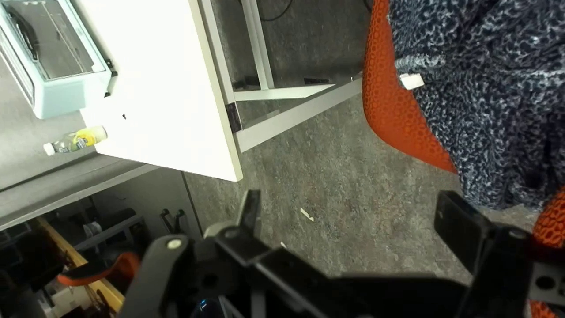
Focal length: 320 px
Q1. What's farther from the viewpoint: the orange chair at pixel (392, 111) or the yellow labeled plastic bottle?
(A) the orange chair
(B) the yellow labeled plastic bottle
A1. (B)

